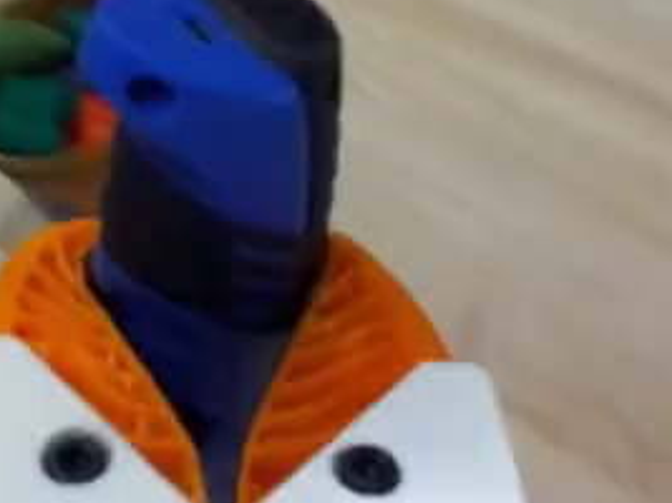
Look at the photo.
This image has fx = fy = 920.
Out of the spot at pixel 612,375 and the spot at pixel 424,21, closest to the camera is the spot at pixel 612,375.
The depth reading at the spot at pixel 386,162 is 0.629 m.
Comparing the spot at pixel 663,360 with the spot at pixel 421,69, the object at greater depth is the spot at pixel 421,69.
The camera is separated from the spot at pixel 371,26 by 0.679 m.
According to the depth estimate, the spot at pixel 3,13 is 0.555 m from the camera.
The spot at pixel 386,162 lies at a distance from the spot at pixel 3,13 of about 0.269 m.
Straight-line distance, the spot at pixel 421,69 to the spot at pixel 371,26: 0.052 m.
